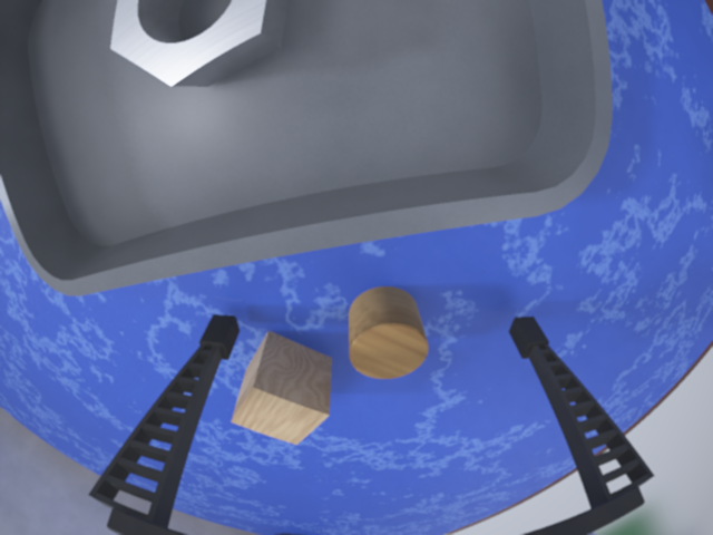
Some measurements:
Question: Which of the spot at column 187, row 312 or the tray at column 292, row 133 is the shorter distance from the camera?
Answer: the tray at column 292, row 133

Question: camera to the cylinder at column 386, row 333 distance pls
In cm, please.
Answer: 8.9 centimeters

Question: How far away does the cube at column 284, row 390 sit from the point where this was shot, in cm?
Answer: 9.6 centimeters

Question: The spot at column 508, row 38 — depth, in cm?
Answer: 6.2 centimeters

Question: Which one is more distant from the lens: the nut at column 201, row 55 or the spot at column 689, row 156?
Answer: the spot at column 689, row 156

Question: camera to the spot at column 623, row 315 distance pls
In cm, please.
Answer: 12.0 centimeters

